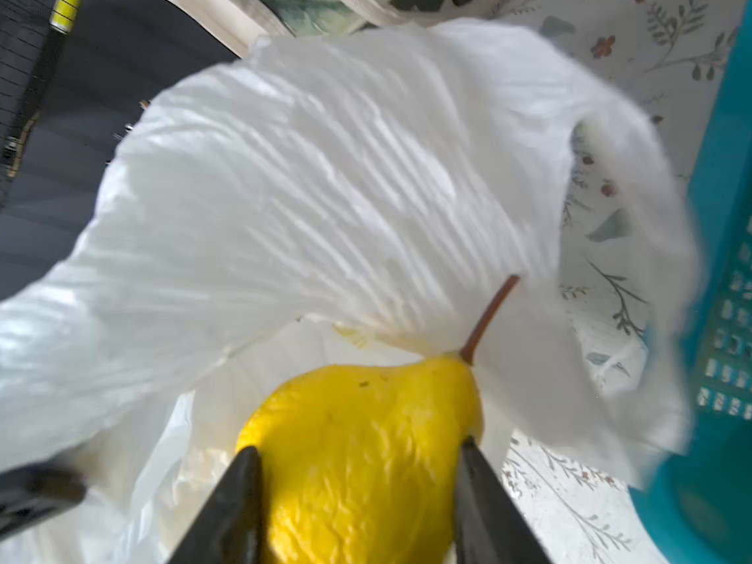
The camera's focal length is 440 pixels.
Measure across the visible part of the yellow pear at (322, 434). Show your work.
True size ≈ 4.2 cm
Edge pixels: (250, 417), (456, 466)
Size in pixels = √((456 − 250)² + (466 − 417)²) = 212 px
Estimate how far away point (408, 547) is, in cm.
7.9
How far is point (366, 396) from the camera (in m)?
0.090
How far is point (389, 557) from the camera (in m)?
0.077
